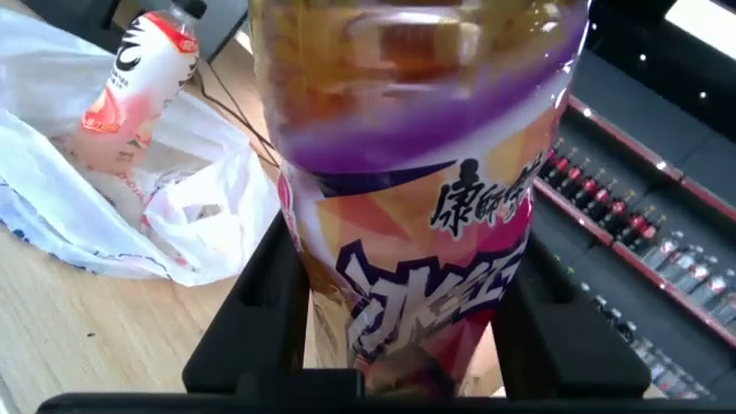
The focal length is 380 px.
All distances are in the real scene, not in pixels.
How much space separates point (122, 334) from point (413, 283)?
296 mm

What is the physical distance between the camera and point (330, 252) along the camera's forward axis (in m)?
0.076

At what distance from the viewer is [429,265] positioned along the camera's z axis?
0.074 m

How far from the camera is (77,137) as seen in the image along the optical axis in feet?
1.280

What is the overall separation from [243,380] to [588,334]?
0.064 metres

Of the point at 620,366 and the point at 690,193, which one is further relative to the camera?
the point at 690,193

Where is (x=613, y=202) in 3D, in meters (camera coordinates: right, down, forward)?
(1.232, -0.022, 1.871)

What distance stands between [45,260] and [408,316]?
0.331 m

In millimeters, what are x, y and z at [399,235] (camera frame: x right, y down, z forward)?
(6, 5, 70)

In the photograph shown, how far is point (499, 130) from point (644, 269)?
2.126m

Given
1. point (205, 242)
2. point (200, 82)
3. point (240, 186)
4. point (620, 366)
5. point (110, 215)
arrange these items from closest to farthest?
point (620, 366) < point (110, 215) < point (205, 242) < point (240, 186) < point (200, 82)

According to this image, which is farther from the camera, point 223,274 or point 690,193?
point 690,193

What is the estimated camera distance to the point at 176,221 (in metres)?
0.393

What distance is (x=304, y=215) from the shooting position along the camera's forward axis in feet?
0.247

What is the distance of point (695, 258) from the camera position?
5.626 feet

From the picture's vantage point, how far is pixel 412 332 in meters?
0.086

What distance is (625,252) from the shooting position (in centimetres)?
178.1

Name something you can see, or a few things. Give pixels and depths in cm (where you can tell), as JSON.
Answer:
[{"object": "bag", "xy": [138, 219]}, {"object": "tea bottle", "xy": [420, 196], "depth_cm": 6.5}]
